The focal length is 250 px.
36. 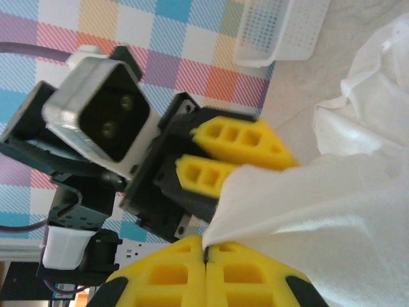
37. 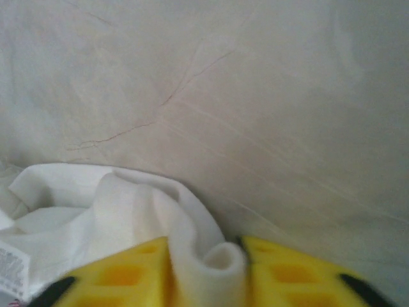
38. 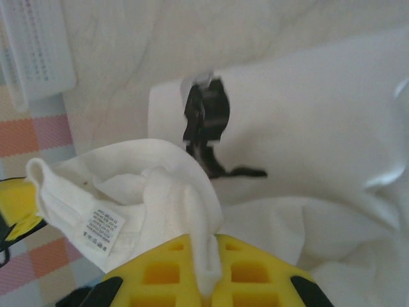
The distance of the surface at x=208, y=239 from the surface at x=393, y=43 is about 14.3 centimeters.
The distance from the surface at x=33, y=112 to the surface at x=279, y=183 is 70.5 centimeters.
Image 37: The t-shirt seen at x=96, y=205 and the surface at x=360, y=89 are 10.3 centimeters apart.
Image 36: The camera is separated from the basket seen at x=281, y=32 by 46.1 centimeters.
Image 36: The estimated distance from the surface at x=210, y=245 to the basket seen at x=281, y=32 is 48.1 centimeters.
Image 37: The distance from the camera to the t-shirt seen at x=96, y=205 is 10.9 centimeters.
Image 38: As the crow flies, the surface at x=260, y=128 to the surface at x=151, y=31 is 19.3 centimeters.
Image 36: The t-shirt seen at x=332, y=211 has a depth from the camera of 9.3 centimeters.
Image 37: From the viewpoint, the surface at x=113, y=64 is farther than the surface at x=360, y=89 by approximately 3.7 centimeters.
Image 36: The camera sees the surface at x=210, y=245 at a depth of 8.1 centimeters.
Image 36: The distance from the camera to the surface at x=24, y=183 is 68.6 centimeters.
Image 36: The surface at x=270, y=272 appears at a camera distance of 6.5 centimeters.
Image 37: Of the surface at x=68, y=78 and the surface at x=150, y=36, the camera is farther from the surface at x=68, y=78.
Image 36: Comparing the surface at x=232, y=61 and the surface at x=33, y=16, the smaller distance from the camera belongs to the surface at x=33, y=16.
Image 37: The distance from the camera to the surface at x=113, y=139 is 10.9 centimeters.
